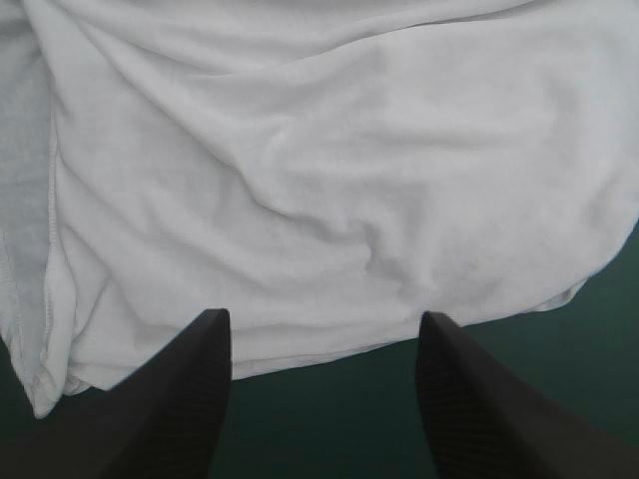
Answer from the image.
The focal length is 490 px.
In this image, the depth of pixel (192, 377) is roughly 9.1 centimetres.
Pixel (272, 33) has a depth from the camera of 30.3 centimetres.
Pixel (402, 216) sits 28.8 centimetres from the camera.
